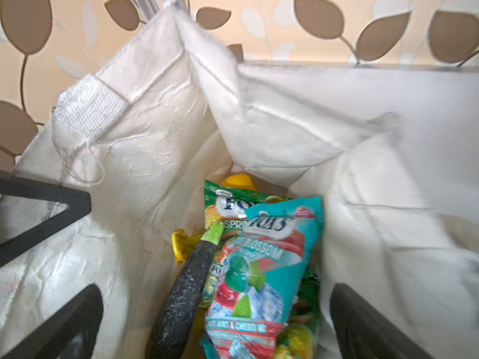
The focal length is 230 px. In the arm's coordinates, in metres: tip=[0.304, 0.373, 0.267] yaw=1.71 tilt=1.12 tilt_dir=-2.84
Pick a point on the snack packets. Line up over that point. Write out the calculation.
Snack packets: pixel (265, 268)
Spot straight below the gripper: (262, 320)
Error right in the picture ≈ 0.007 m
Error up in the picture ≈ 0.037 m
Picture right, in the arm's axes = (cos(yaw), sin(yaw)) = (cos(1.71), sin(1.71)) = (-0.139, 0.990)
Picture up, in the arm's axes = (-sin(yaw), cos(yaw)) = (-0.990, -0.139)
Move = error right · picture right + error up · picture up = 0.007 · (-0.139, 0.990) + 0.037 · (-0.990, -0.139) = (-0.038, 0.002) m
New position = tip + move = (0.304, 0.373) + (-0.038, 0.002) = (0.266, 0.375) m
Distance to move = √((-0.038)² + 0.002²) = 0.038 m
Lined up already (within 0.02 m)? 0.038 ≥ 0.02, so no
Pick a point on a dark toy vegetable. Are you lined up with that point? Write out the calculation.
Dark toy vegetable: pixel (183, 304)
Spot straight below the gripper: (262, 320)
Error right in the picture ≈ -0.092 m
Error up in the picture ≈ 0.020 m
Picture right, in the arm's axes = (cos(yaw), sin(yaw)) = (cos(1.71), sin(1.71)) = (-0.139, 0.990)
Picture up, in the arm's axes = (-sin(yaw), cos(yaw)) = (-0.990, -0.139)
Move = error right · picture right + error up · picture up = -0.092 · (-0.139, 0.990) + 0.020 · (-0.990, -0.139) = (-0.007, -0.094) m
New position = tip + move = (0.304, 0.373) + (-0.007, -0.094) = (0.297, 0.279) m
Distance to move = √((-0.007)² + (-0.094)²) = 0.094 m
Lined up (within 0.02 m)? 0.094 ≥ 0.02, so no
